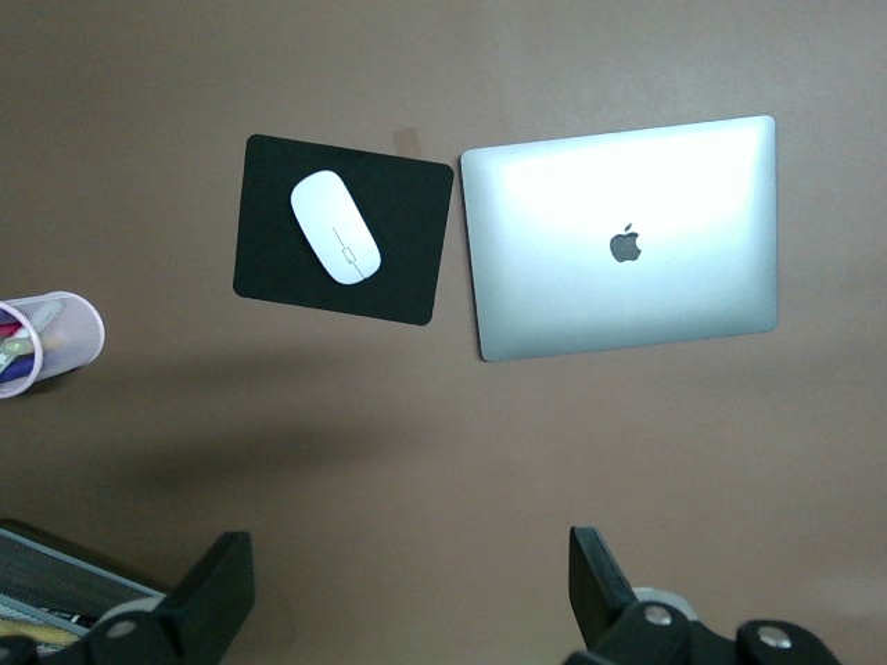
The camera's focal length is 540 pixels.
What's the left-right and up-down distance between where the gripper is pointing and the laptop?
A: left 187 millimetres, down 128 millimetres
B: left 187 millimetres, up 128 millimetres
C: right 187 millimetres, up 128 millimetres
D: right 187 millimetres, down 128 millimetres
C
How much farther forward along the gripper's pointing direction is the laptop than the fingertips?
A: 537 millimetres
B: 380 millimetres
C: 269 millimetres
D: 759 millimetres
B
